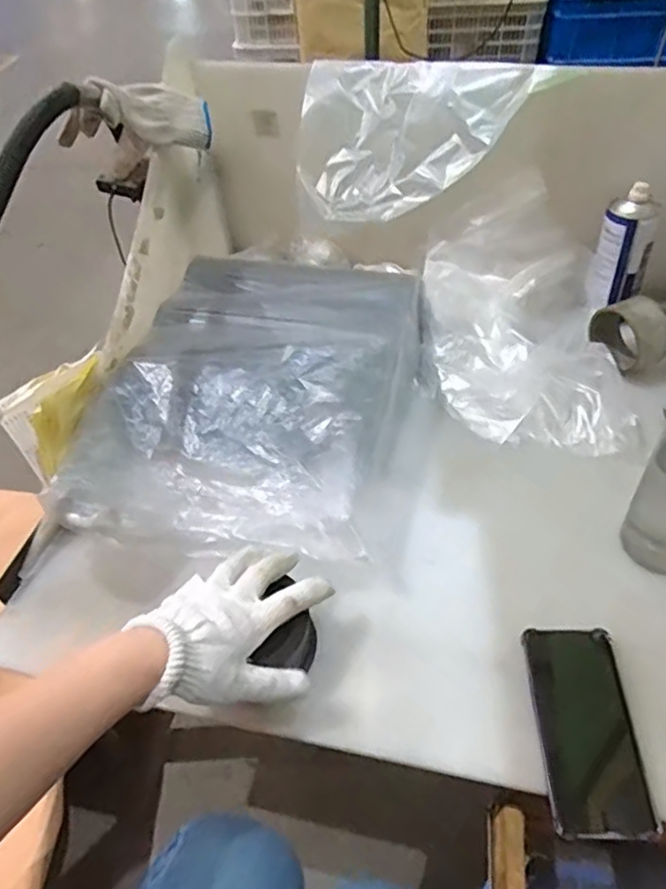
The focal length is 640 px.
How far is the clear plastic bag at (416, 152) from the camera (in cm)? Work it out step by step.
Opposite edges: (304, 97), (527, 97)
True span ≈ 26.5 cm
Apparent span = 527 − 304 = 223 px
Depth = focal length × true span / apparent span = 640 × 26.5 / 223 = 76.1 cm
